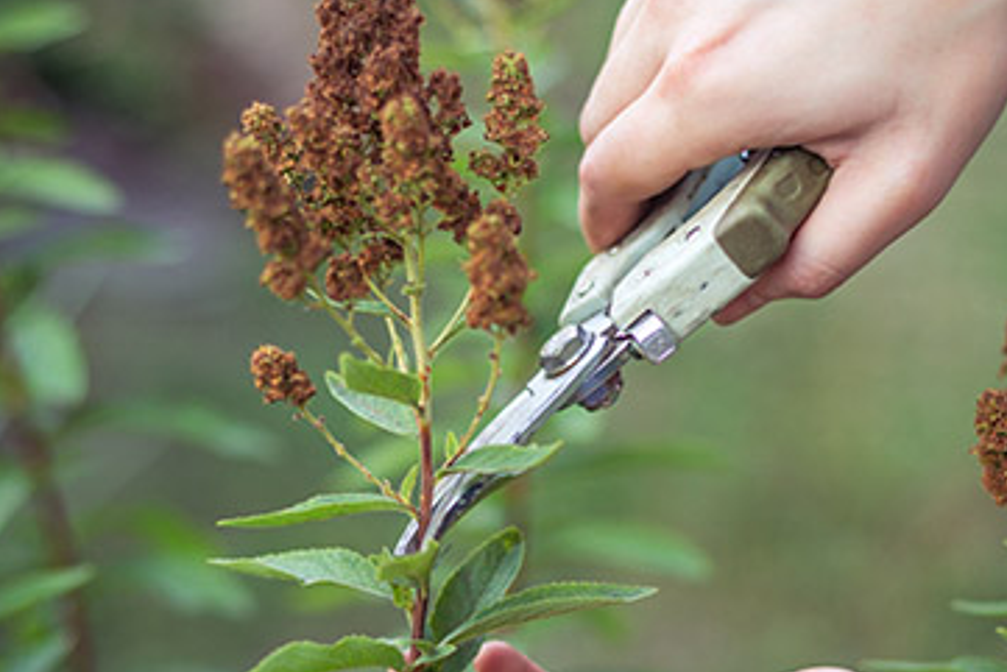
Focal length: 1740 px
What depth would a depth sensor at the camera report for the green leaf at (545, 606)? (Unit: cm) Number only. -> 38.2
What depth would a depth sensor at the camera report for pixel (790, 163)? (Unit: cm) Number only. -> 41.0
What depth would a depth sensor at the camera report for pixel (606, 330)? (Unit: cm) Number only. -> 41.5
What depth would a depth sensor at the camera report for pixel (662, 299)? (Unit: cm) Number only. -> 41.1
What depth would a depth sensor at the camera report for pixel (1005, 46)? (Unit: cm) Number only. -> 39.9
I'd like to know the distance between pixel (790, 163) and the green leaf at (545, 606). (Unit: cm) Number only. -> 12.1
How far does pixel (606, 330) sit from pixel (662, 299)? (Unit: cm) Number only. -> 1.5
